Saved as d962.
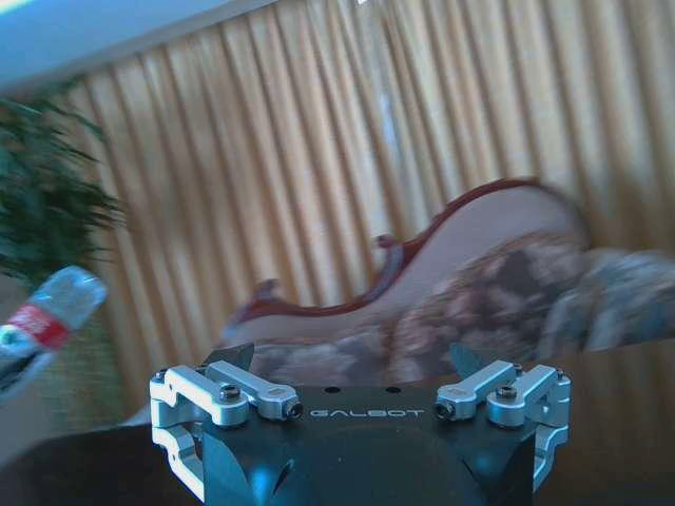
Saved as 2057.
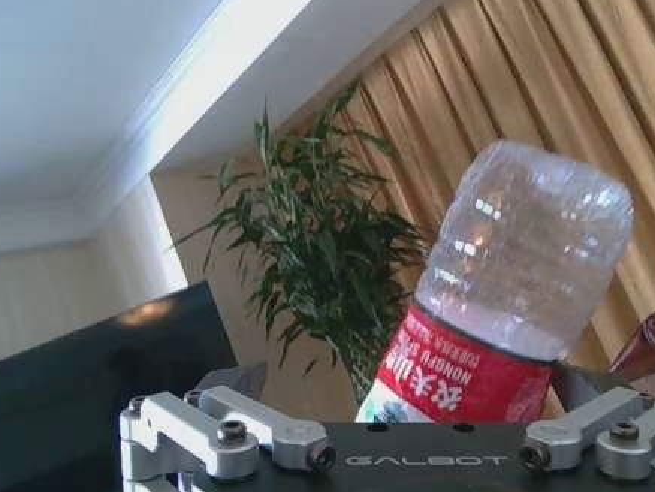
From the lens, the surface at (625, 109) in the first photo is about 6.9 ft away.
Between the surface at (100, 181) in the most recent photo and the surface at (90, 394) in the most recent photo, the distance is 4.4 ft.
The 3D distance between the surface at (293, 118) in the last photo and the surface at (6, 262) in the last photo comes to 5.5 ft.
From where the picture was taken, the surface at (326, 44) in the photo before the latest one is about 7.5 ft away.
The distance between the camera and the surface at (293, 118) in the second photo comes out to 10.0 ft.
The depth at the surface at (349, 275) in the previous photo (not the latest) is 7.9 ft.
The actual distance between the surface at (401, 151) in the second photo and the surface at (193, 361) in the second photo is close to 4.4 ft.
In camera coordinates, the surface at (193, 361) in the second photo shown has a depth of 8.2 ft.
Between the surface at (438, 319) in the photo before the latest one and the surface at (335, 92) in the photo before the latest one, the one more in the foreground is the surface at (438, 319) in the photo before the latest one.
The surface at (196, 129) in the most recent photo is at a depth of 8.8 ft.
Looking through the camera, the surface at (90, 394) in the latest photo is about 7.6 ft away.
